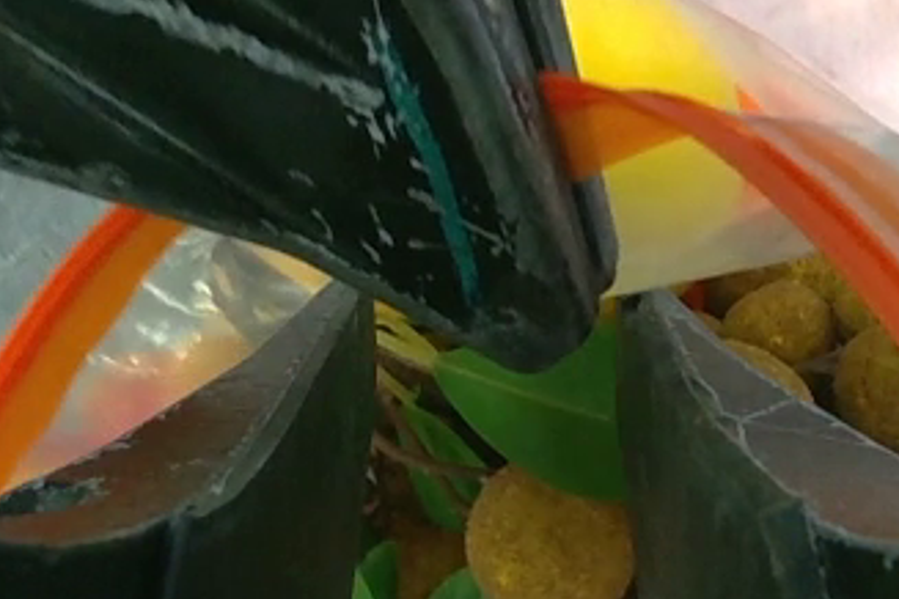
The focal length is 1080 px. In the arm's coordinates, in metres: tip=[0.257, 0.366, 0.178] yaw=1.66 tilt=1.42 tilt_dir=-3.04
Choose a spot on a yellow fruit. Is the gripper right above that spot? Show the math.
Yellow fruit: at (551, 556)
Going straight down, the gripper lands at: (492, 283)
Offset right in the image ≈ 0.006 m
Offset up in the image ≈ -0.030 m
Image right, in the arm's axes = (cos(yaw), sin(yaw)) = (cos(1.66), sin(1.66)) = (-0.089, 0.996)
Image up, in the arm's axes = (-sin(yaw), cos(yaw)) = (-0.996, -0.089)
Move = offset right × image right + offset up × image up = 0.006 × (-0.089, 0.996) + (-0.030) × (-0.996, -0.089) = (0.029, 0.009) m
Goal = tip + move = (0.257, 0.366) + (0.029, 0.009) = (0.286, 0.375) m
Length of the move = √(0.029² + 0.009²) = 0.030 m
Lined up (within 0.02 m)? 0.030 ≥ 0.02, so no
